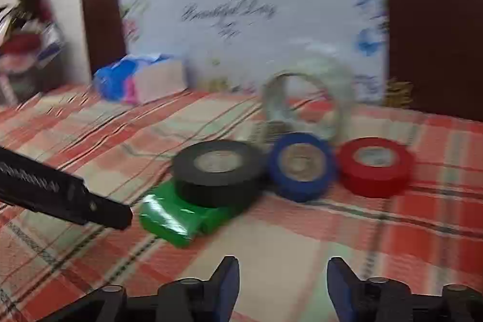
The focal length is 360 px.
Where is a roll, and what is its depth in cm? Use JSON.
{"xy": [376, 166], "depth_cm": 29.8}
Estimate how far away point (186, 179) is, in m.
0.255
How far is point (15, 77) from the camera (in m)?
0.613
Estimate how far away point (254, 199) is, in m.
0.291
